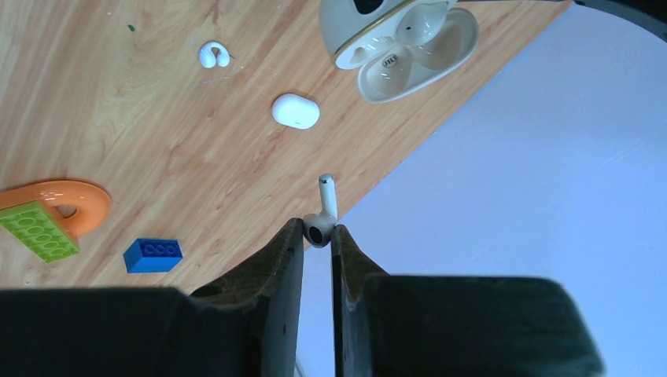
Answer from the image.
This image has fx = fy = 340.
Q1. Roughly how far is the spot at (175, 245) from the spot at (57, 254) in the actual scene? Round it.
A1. That's roughly 16 cm.

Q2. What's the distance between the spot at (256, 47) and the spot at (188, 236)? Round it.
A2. Approximately 33 cm.

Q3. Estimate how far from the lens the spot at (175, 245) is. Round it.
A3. It's roughly 51 cm from the lens.

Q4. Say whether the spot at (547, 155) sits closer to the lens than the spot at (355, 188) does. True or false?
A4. true

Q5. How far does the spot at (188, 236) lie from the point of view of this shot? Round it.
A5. It's about 53 cm away.

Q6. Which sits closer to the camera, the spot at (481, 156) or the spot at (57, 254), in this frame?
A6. Looks like the spot at (57, 254).

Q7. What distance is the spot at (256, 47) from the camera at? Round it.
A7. 33 cm, roughly.

